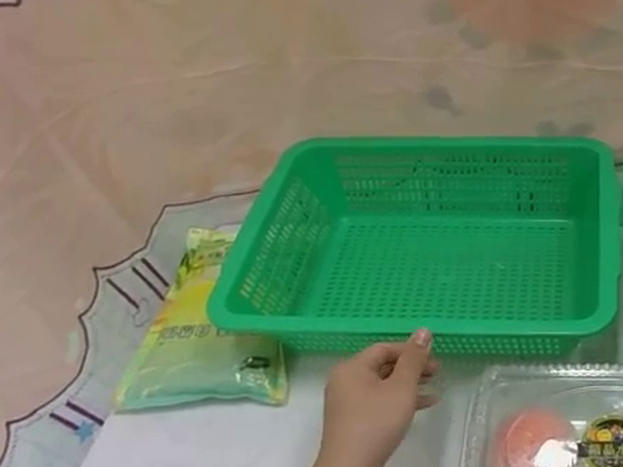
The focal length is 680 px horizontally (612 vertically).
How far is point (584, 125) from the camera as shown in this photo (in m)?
0.638

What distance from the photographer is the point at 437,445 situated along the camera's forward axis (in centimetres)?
58.1

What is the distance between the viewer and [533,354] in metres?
0.608

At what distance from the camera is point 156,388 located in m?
0.696

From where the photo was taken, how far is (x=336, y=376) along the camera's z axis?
0.530 m

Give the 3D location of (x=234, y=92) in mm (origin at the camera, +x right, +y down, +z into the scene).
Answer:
(-69, -148, 709)

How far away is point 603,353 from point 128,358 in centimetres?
45.0

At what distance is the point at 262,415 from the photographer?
2.119 feet

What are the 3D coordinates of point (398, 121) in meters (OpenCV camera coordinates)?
(0.087, -0.129, 0.720)

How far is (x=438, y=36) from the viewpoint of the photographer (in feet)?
2.006

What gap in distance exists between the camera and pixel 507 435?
1.629 feet

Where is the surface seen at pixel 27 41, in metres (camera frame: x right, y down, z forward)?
(-0.204, -0.162, 0.620)

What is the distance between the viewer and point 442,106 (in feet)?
2.257
